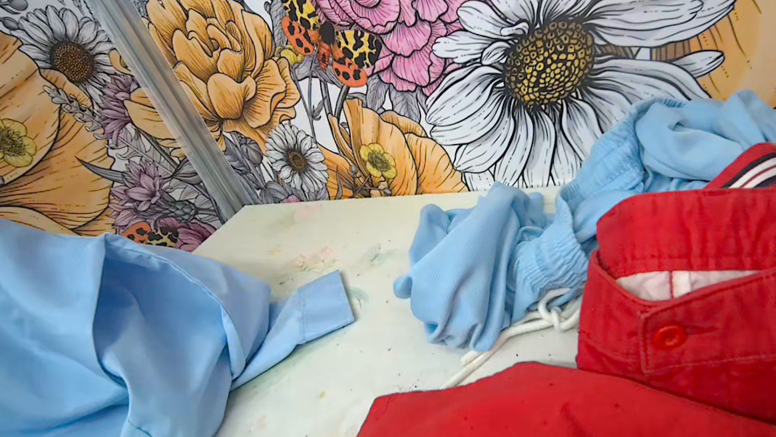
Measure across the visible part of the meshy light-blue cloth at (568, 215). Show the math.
True size ~ 32.6 cm
Opposite edges: (410, 303), (767, 106)
Size in pixels = sqrt((767 - 410)**2 + (303 - 106)**2) = 408 px
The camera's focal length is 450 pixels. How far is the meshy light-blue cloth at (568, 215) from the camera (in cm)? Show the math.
Distance from the camera = focal length * true size / size in pixels = 450 * 32.6 / 408 = 36.0 cm
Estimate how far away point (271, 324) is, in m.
0.49
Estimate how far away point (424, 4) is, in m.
0.51
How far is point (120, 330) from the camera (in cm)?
36.1
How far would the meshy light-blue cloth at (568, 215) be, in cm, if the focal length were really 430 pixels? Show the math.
Distance from the camera = focal length * true size / size in pixels = 430 * 32.6 / 408 = 34.4 cm
